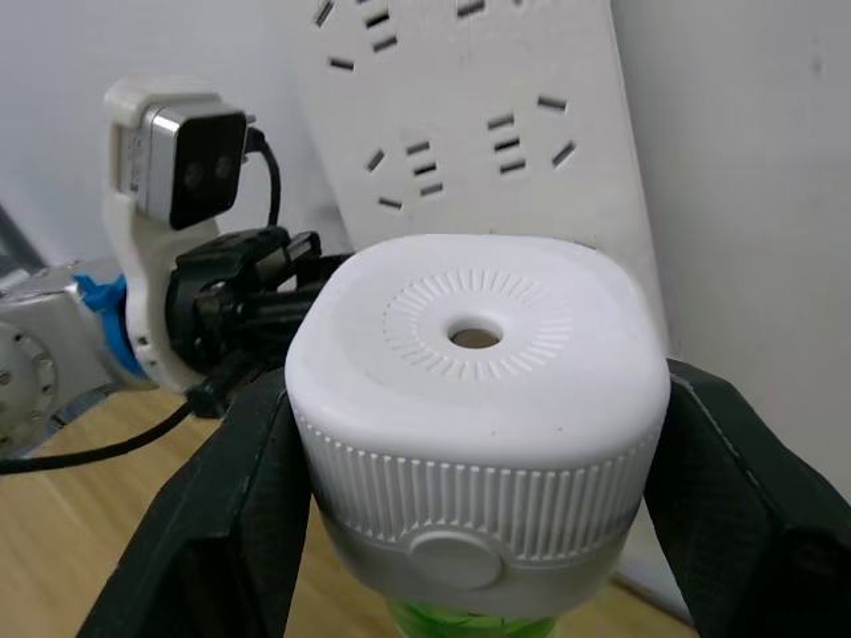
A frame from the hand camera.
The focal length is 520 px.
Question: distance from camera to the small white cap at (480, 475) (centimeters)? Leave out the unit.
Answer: 6.4

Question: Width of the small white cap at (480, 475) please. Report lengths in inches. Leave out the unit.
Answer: 2.0

